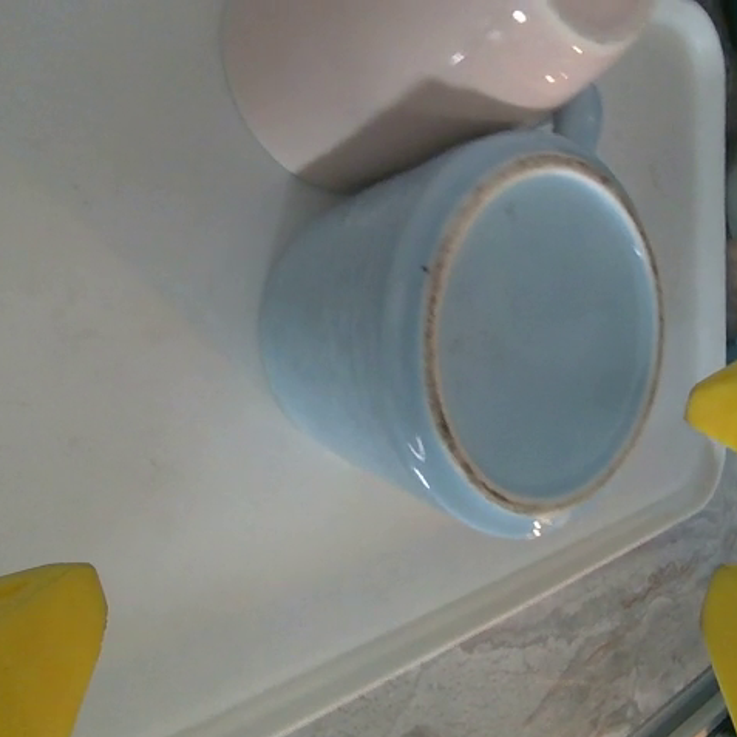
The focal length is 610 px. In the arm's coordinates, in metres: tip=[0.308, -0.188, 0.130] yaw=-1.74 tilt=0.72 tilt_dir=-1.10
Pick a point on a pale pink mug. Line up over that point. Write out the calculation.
Pale pink mug: pixel (353, 88)
Going straight down, the gripper lands at: (190, 473)
Error right in the picture: about 0.024 m
Error up in the picture: about 0.102 m
Picture right, in the arm's axes = (cos(yaw), sin(yaw)) = (cos(-1.74), sin(-1.74)) = (-0.168, -0.986)
Picture up, in the arm's axes = (-sin(yaw), cos(yaw)) = (0.986, -0.168)
Move = error right * picture right + error up * picture up = 0.024 * (-0.168, -0.986) + 0.102 * (0.986, -0.168) = (0.097, -0.041) m
New position = tip + move = (0.308, -0.188) + (0.097, -0.041) = (0.405, -0.229) m
Length of the move = sqrt(0.097^2 + (-0.041)^2) = 0.105 m
Already lined up (within 0.02 m)? 0.105 >= 0.02, so no
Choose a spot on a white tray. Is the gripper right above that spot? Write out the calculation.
White tray: pixel (93, 215)
Going straight down, the gripper lands at: (190, 473)
Error right in the picture: about -0.026 m
Error up in the picture: about 0.075 m
Picture right, in the arm's axes = (cos(yaw), sin(yaw)) = (cos(-1.74), sin(-1.74)) = (-0.168, -0.986)
Picture up, in the arm's axes = (-sin(yaw), cos(yaw)) = (0.986, -0.168)
Move = error right * picture right + error up * picture up = -0.026 * (-0.168, -0.986) + 0.075 * (0.986, -0.168) = (0.078, 0.013) m
New position = tip + move = (0.308, -0.188) + (0.078, 0.013) = (0.386, -0.175) m
Length of the move = sqrt(0.078^2 + 0.013^2) = 0.079 m
Lined up (within 0.02 m)? 0.079 >= 0.02, so no
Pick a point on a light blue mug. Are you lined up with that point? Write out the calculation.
Light blue mug: pixel (459, 325)
Going straight down, the gripper lands at: (190, 473)
Error right in the picture: about 0.036 m
Error up in the picture: about 0.044 m
Picture right, in the arm's axes = (cos(yaw), sin(yaw)) = (cos(-1.74), sin(-1.74)) = (-0.168, -0.986)
Picture up, in the arm's axes = (-sin(yaw), cos(yaw)) = (0.986, -0.168)
Move = error right * picture right + error up * picture up = 0.036 * (-0.168, -0.986) + 0.044 * (0.986, -0.168) = (0.037, -0.043) m
New position = tip + move = (0.308, -0.188) + (0.037, -0.043) = (0.345, -0.231) m
Length of the move = sqrt(0.037^2 + (-0.043)^2) = 0.057 m
Lined up (within 0.02 m)? 0.057 >= 0.02, so no
